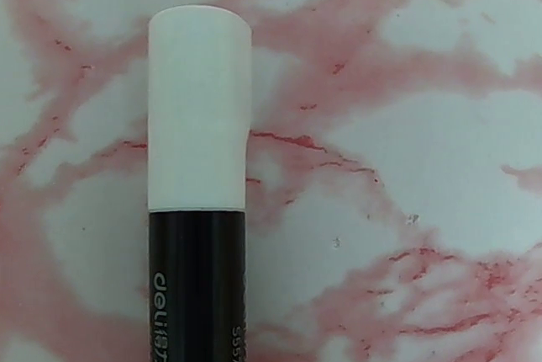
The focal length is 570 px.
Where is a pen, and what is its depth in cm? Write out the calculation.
Pixel: (197, 46)
Edges: (150, 324), (245, 325)
Apparent size = sqrt((245 - 150)**2 + (325 - 324)**2) = 95 px
True size ~ 1.4 cm
Depth = focal length * true size / apparent size = 570 * 1.4 / 95 = 8.4 cm
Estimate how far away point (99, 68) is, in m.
0.096
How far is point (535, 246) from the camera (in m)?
0.096
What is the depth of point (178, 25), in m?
0.083
